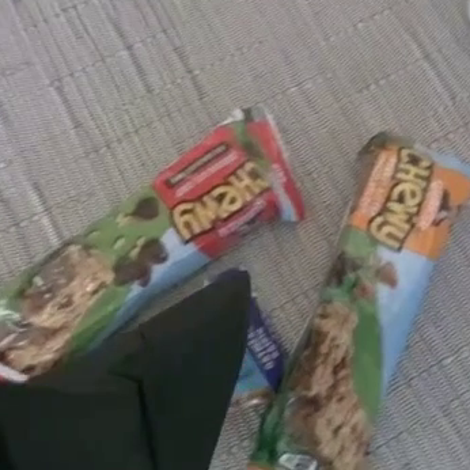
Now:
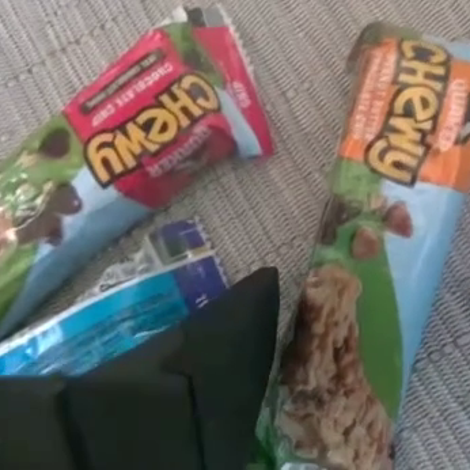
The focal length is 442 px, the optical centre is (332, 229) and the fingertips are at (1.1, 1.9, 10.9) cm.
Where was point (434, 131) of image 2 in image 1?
[417, 214]
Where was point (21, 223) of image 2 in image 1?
[118, 269]
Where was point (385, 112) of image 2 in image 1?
[384, 197]
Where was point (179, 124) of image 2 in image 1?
[244, 198]
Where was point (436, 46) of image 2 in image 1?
[424, 155]
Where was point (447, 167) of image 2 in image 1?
[424, 241]
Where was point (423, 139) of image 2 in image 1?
[409, 219]
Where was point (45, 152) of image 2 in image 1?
[138, 215]
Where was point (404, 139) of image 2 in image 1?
[396, 217]
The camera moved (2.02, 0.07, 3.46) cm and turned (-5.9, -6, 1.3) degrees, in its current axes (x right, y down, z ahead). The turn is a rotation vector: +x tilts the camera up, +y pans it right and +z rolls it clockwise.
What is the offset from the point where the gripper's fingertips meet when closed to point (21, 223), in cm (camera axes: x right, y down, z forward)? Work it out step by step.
Match in image 1: (118, 269)
Lens distortion: small
Corrected for the turn = (118, 269) rotated by (5.9, 6, -1.3) degrees = (174, 227)
Parallax in x = 174 - 21 = 153 px
Pixels from centre = 174 - 332 = -158 px
Depth = (focal length * move right - pixels from centre * move ahead) / parallax = (442 * 2.02 - (-158) * 3.46) / 153 = (892.84 - (-546.68)) / 153 = 1439.52 / 153 = 9.4 cm
Right of the camera = (x - centre x) * depth / focal length = (21 - 332) * 9.4 / 442 = -6.6 cm
Down from the camera = (y - centre y) * depth / focal length = (223 - 229) * 9.4 / 442 = -0.1 cm
From the fingertips = (right, down, depth) - fingertips = (-6.6, -0.1, 9.4) - (1.1, 1.9, 10.9) = (-7.7, -2.0, -1.5) cm
Between the fingers? no
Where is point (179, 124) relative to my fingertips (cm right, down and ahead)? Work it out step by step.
Match in image 1: (244, 198)
Lens distortion: small
Corrected for the turn = (244, 198) rotated by (5.9, 6, -1.3) degrees = (289, 154)
Parallax in x = 289 - 179 = 110 px
Pixels from centre = 289 - 332 = -43 px
Depth = (focal length * move right - pixels from centre * move ahead) / parallax = (442 * 2.02 - (-43) * 3.46) / 110 = (892.84 - (-148.78)) / 110 = 1041.62 / 110 = 9.5 cm
Right of the camera = (x - centre x) * depth / focal length = (179 - 332) * 9.5 / 442 = -3.3 cm
Down from the camera = (y - centre y) * depth / focal length = (124 - 229) * 9.5 / 442 = -2.3 cm
From the fingertips = (right, down, depth) - fingertips = (-3.3, -2.3, 9.5) - (1.1, 1.9, 10.9) = (-4.4, -4.2, -1.4) cm
Between the fingers? no
